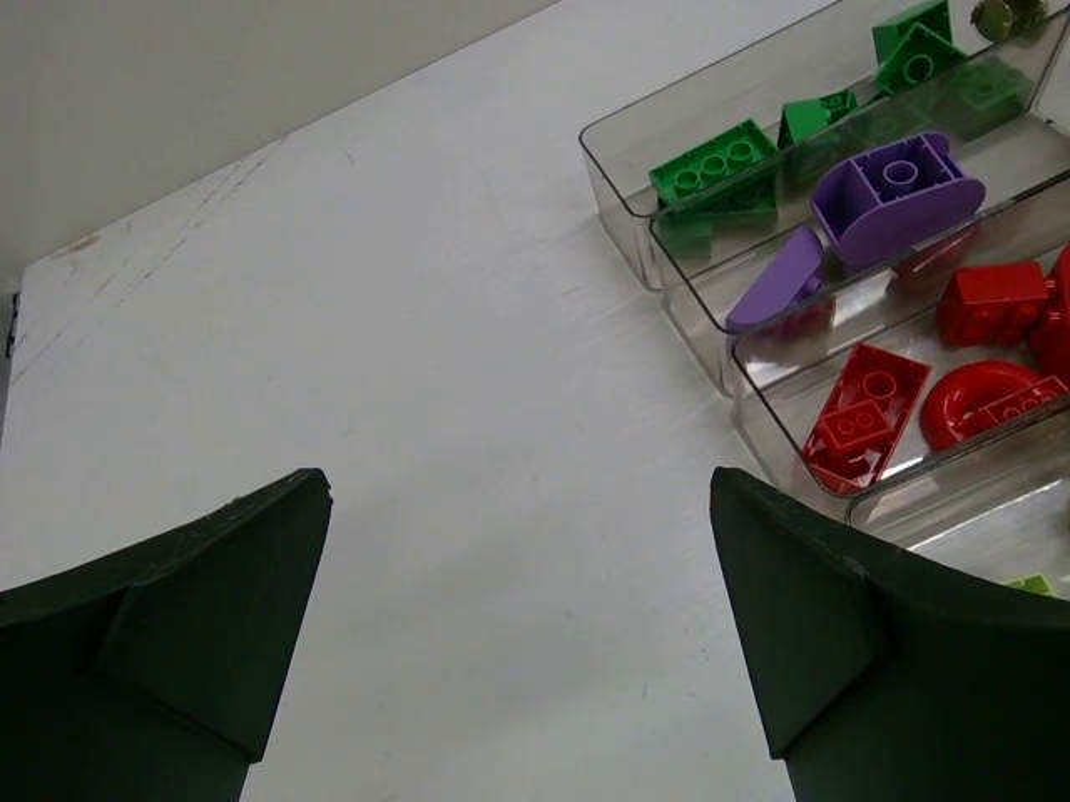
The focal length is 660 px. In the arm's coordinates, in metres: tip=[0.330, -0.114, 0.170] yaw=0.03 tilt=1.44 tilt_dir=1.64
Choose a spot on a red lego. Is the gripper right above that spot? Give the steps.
Red lego: pixel (878, 388)
Going straight down, the gripper lands at: (626, 634)
Offset right in the picture ≈ 0.122 m
Offset up in the picture ≈ 0.093 m
Picture right, in the arm's axes = (cos(yaw), sin(yaw)) = (cos(0.03), sin(0.03)) = (1.000, 0.030)
Picture up, in the arm's axes = (-sin(yaw), cos(yaw)) = (-0.030, 1.000)
Move = offset right × picture right + offset up × picture up = 0.122 × (1.000, 0.030) + 0.093 × (-0.030, 1.000) = (0.119, 0.097) m
New position = tip + move = (0.330, -0.114) + (0.119, 0.097) = (0.449, -0.017) m
Distance to move = √(0.119² + 0.097²) = 0.154 m
Lined up (within 0.02 m)? 0.154 ≥ 0.02, so no
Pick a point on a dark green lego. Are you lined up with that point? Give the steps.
Dark green lego: pixel (890, 34)
Going straight down, the gripper lands at: (626, 634)
Offset right in the picture ≈ 0.174 m
Offset up in the picture ≈ 0.294 m
Picture right, in the arm's axes = (cos(yaw), sin(yaw)) = (cos(0.03), sin(0.03)) = (1.000, 0.030)
Picture up, in the arm's axes = (-sin(yaw), cos(yaw)) = (-0.030, 1.000)
Move = offset right × picture right + offset up × picture up = 0.174 × (1.000, 0.030) + 0.294 × (-0.030, 1.000) = (0.165, 0.299) m
New position = tip + move = (0.330, -0.114) + (0.165, 0.299) = (0.495, 0.185) m
Distance to move = √(0.165² + 0.299²) = 0.342 m
Lined up (within 0.02 m)? 0.342 ≥ 0.02, so no
